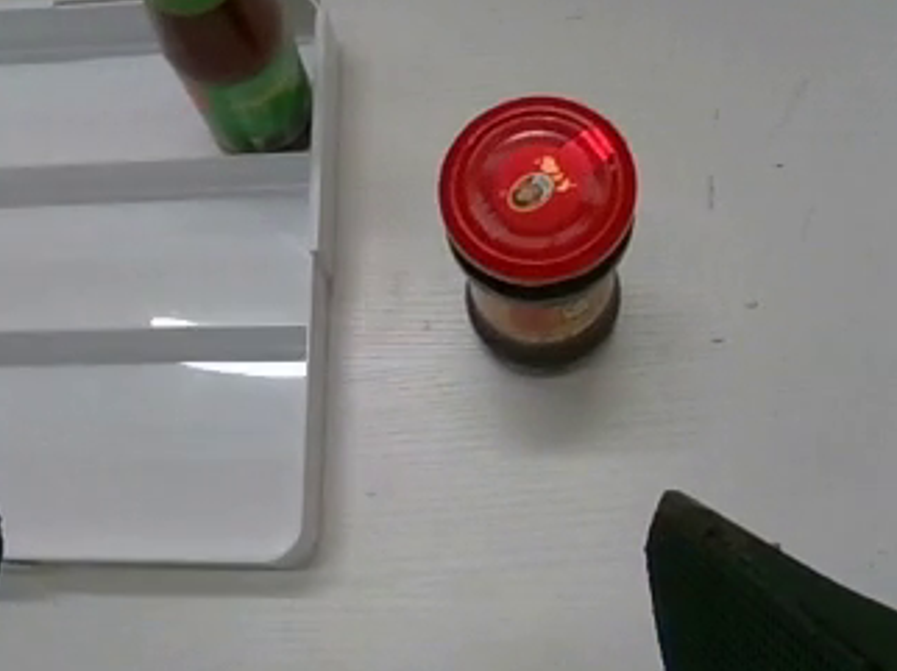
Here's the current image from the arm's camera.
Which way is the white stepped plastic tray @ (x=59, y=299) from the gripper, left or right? left
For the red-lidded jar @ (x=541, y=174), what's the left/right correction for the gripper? right by 6.4 cm
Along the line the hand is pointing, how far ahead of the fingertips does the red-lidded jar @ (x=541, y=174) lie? about 20.5 cm
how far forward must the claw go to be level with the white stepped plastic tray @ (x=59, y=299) about 28.7 cm
